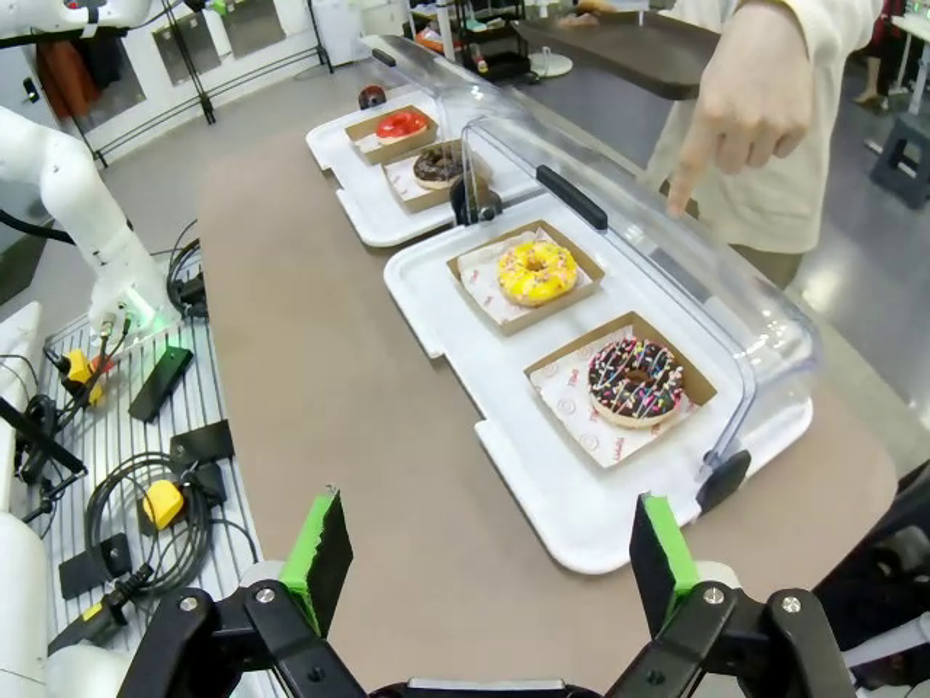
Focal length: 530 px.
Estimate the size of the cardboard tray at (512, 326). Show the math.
Actual size: about 14.9 cm
Edges: (469, 302), (578, 248)
Size in pixels = sqrt((578 - 469)^2 + (302 - 248)^2) = 122 px
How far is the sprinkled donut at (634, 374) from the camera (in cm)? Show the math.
Actual size: about 9.1 cm
Edges: (589, 383), (682, 383)
Size in pixels = 682 - 589 = 93 px
Depth = focal length * actual size / size in pixels = 530 * 9.1 / 93 = 51.9 cm
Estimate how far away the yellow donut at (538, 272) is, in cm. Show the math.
Actual size: about 8.9 cm
Edges: (499, 274), (576, 274)
Size in pixels = 576 - 499 = 77 px
Depth = focal length * actual size / size in pixels = 530 * 8.9 / 77 = 61.3 cm
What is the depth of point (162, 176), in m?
2.925
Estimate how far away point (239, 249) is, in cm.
77.4
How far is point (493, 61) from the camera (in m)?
2.947
